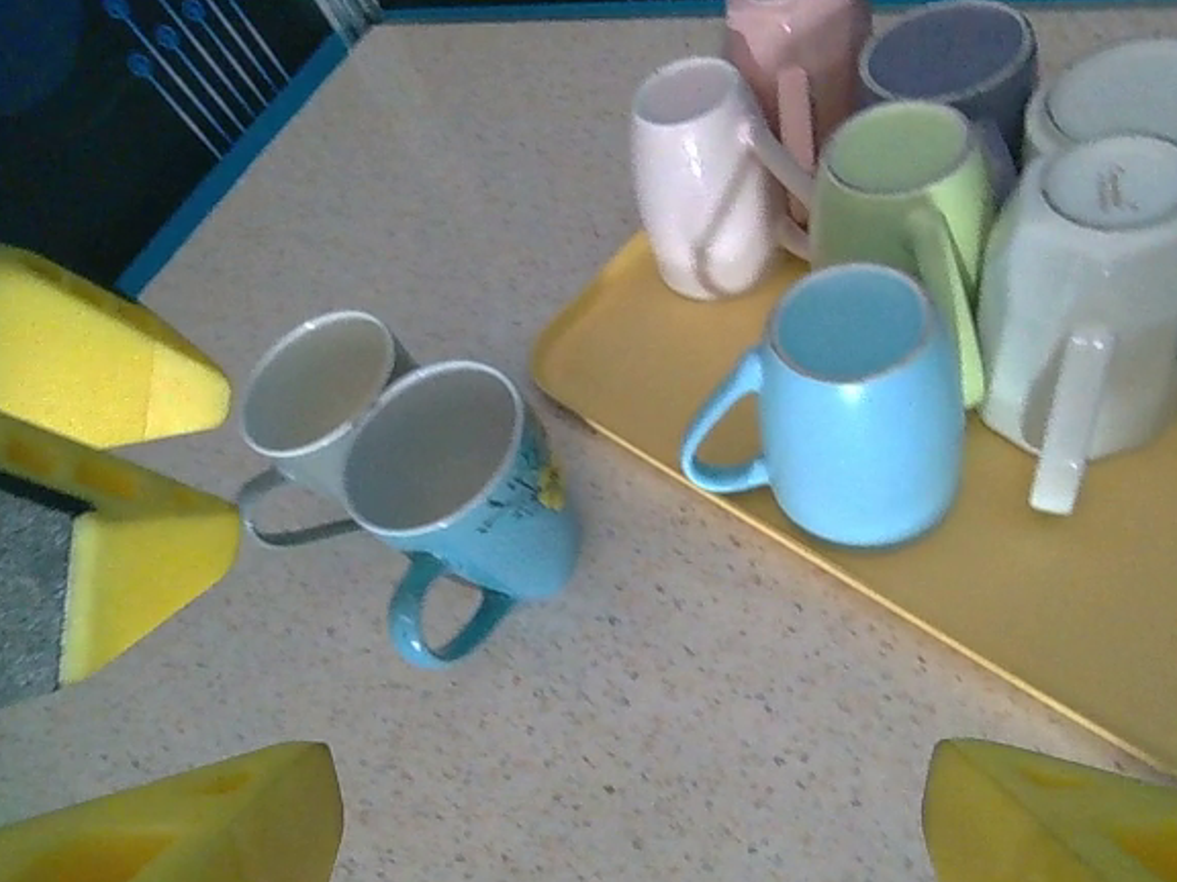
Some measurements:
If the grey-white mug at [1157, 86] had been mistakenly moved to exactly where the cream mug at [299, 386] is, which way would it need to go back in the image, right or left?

right

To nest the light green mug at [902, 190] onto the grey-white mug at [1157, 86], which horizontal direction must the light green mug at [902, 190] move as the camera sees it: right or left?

right

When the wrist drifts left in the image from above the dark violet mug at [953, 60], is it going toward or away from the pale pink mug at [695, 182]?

toward

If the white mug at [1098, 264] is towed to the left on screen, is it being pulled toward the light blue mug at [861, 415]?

yes

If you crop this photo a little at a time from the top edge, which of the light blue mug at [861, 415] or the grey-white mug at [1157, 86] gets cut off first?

the grey-white mug

